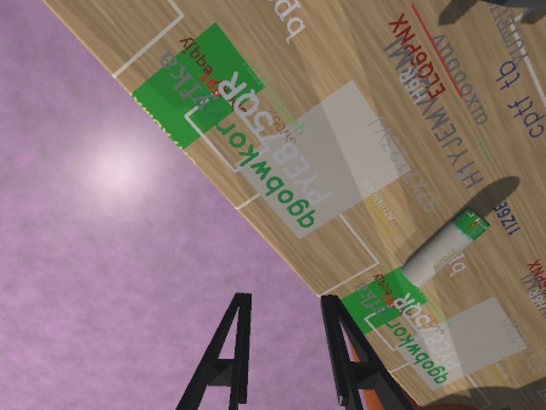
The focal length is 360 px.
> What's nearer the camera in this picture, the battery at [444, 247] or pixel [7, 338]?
The battery at [444, 247]
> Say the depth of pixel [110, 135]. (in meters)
~0.86 m
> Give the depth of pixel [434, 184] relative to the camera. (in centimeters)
~19 cm
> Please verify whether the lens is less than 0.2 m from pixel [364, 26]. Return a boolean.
True
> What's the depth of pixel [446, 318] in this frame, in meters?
~0.24 m
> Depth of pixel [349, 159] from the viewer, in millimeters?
~182 mm
